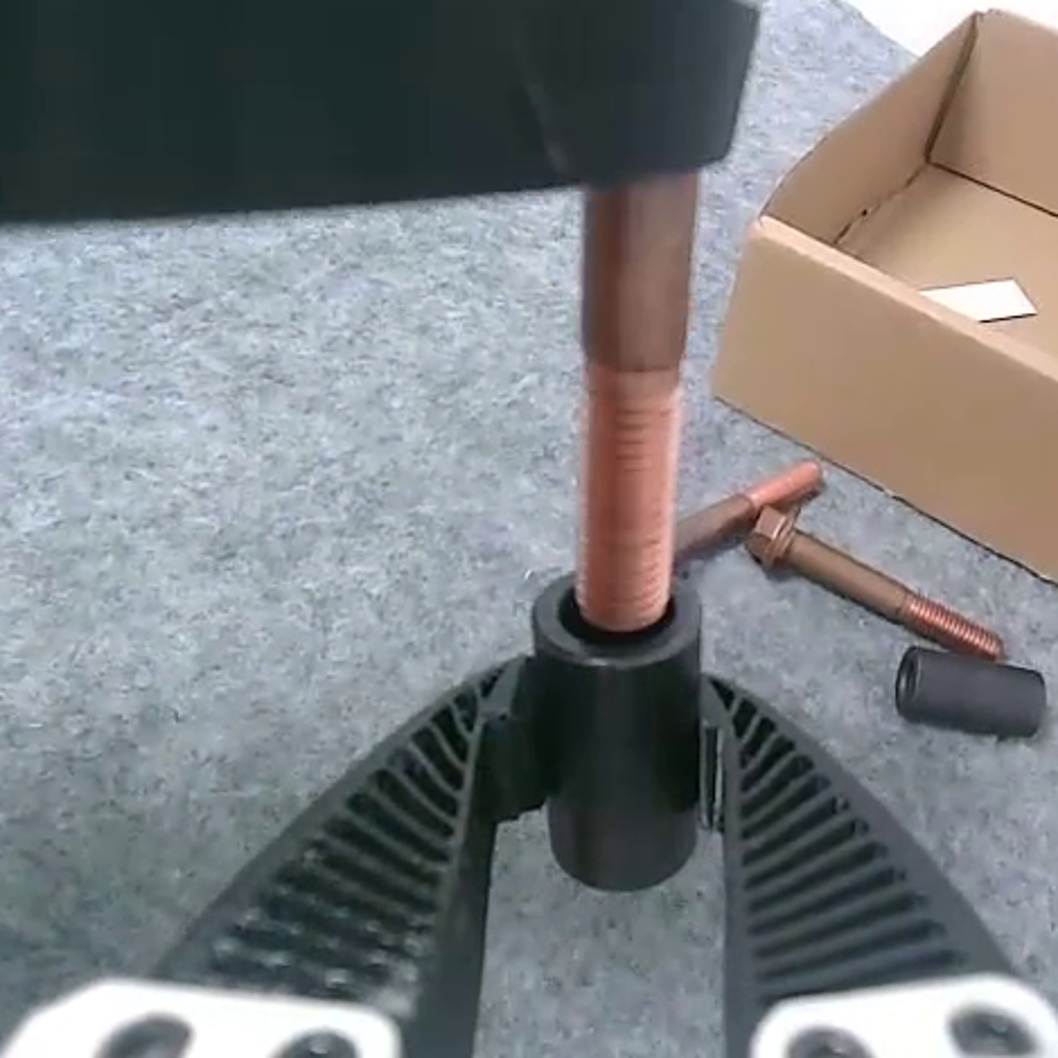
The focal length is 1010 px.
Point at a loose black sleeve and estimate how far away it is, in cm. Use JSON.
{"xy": [971, 689], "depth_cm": 26.1}
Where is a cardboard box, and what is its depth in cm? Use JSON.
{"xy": [1014, 486], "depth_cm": 29.0}
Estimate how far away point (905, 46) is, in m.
0.511
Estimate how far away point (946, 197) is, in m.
0.418
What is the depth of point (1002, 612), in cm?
29.7
